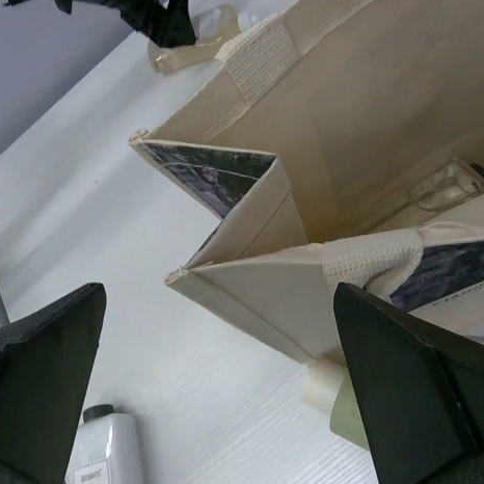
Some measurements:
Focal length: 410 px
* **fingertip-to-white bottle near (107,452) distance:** 0.380 meters
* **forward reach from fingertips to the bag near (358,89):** 0.162 meters
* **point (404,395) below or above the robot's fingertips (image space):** below
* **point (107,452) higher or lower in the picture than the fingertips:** lower
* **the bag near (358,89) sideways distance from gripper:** right by 0.091 meters
